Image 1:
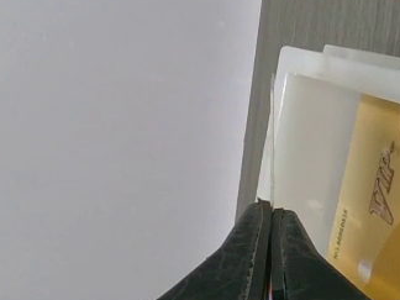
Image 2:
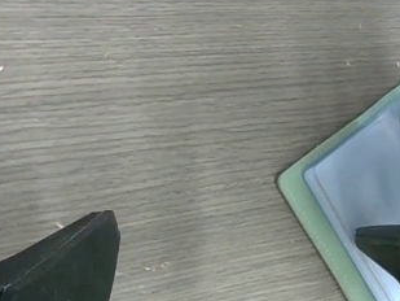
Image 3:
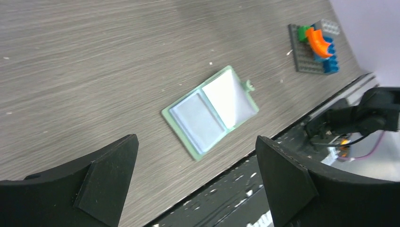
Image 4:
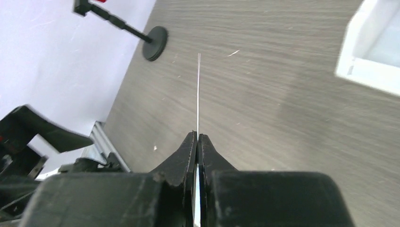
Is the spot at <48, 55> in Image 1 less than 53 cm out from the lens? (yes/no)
yes

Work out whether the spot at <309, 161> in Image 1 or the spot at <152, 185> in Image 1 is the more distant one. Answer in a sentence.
The spot at <152, 185> in Image 1 is the more distant one.

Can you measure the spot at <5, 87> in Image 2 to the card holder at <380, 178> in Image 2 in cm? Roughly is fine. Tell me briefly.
Approximately 19 cm.

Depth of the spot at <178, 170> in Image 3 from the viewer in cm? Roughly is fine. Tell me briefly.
Estimated at 33 cm.

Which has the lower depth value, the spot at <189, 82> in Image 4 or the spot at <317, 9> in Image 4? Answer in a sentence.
The closer one is the spot at <317, 9> in Image 4.

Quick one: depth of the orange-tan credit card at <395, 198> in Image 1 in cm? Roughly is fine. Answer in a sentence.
Its depth is about 20 cm.

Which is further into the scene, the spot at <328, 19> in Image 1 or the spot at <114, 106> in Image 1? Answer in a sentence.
It would be the spot at <114, 106> in Image 1.

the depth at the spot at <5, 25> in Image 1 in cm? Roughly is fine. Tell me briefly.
Somewhere near 38 cm.

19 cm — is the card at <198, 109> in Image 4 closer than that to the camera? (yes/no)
no

